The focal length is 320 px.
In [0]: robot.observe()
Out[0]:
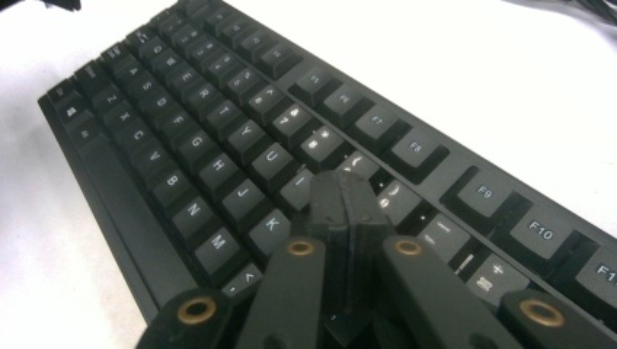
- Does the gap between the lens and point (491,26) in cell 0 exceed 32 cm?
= No
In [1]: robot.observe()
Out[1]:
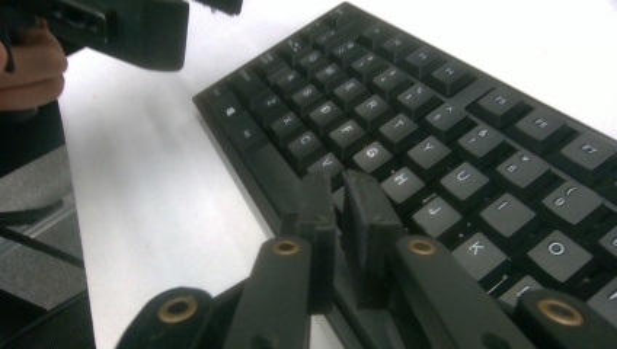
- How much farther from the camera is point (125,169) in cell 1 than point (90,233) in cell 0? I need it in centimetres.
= 5.1
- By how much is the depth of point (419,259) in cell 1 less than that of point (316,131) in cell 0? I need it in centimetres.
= 6.9
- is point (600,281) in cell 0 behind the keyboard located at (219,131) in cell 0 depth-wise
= No
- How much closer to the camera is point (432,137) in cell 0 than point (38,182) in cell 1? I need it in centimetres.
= 108.9
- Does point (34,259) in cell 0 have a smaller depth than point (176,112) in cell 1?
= Yes
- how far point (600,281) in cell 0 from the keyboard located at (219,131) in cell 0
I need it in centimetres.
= 14.2
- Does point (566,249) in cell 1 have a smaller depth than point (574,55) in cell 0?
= Yes
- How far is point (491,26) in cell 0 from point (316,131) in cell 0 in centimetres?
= 12.5
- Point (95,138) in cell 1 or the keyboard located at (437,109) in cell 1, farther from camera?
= point (95,138) in cell 1
